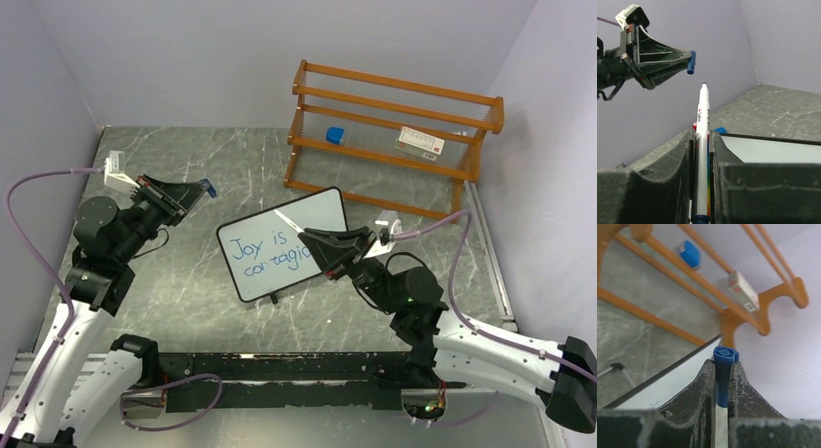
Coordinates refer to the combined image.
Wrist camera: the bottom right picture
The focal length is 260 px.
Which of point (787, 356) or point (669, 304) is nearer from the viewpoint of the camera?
point (669, 304)

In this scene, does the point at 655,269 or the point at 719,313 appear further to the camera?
the point at 719,313

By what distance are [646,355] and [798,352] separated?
0.50 meters

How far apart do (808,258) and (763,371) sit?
41.6 cm

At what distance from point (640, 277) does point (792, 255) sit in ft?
1.75

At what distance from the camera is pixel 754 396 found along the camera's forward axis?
0.09 meters

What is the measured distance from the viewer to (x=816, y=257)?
0.83 m

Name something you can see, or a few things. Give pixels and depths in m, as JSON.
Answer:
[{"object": "white box", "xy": [743, 291], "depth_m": 0.661}, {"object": "small blue cap", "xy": [725, 355], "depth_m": 0.137}]

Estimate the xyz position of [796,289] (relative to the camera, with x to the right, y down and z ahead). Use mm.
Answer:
(253, -136, 732)

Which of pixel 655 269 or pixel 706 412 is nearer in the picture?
pixel 706 412

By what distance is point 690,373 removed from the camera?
0.36 metres

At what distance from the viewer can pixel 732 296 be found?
673 millimetres

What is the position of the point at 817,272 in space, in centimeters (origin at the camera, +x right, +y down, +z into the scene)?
(35.9, -21.1, 82.7)

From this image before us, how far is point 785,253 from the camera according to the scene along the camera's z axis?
35.23 inches

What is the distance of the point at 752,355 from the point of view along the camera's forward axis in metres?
0.92

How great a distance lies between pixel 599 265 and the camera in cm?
50.4

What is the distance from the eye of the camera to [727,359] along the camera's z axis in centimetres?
13.5

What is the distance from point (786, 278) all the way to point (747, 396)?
0.60 meters
